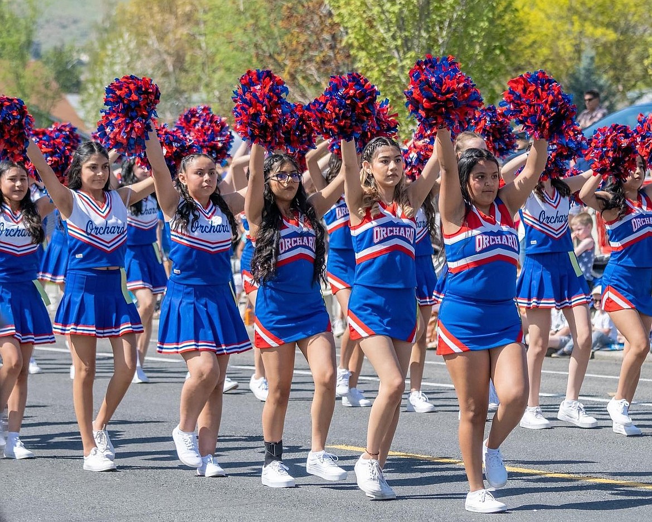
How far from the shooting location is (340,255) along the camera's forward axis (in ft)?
57.3

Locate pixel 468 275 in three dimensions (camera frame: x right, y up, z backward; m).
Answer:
(0.75, -0.08, -11.27)

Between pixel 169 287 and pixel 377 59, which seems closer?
pixel 169 287

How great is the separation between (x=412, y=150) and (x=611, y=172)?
64.5 inches

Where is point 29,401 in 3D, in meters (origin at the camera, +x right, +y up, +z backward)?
(-2.67, -1.27, -19.19)

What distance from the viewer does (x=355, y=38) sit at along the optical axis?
4300 centimetres

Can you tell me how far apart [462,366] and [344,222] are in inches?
264

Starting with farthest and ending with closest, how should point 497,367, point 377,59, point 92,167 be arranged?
point 377,59
point 92,167
point 497,367

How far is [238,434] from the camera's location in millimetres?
15695

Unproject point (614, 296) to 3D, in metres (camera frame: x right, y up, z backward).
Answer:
(2.06, -0.25, -15.19)

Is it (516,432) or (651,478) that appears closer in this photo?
(651,478)

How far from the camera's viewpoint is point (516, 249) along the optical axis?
455 inches

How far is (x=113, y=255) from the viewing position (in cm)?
1360

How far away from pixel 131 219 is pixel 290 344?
8312mm

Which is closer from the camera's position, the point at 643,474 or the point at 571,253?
the point at 643,474

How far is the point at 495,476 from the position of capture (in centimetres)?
1126

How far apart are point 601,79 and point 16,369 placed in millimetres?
53711

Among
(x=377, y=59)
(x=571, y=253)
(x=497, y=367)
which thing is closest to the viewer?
(x=497, y=367)

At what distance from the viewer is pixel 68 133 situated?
1570 centimetres

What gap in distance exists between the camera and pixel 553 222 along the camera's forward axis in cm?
1583

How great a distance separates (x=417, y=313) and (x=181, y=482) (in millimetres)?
1731

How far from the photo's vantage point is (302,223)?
40.3ft

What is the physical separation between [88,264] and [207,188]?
3.76 ft
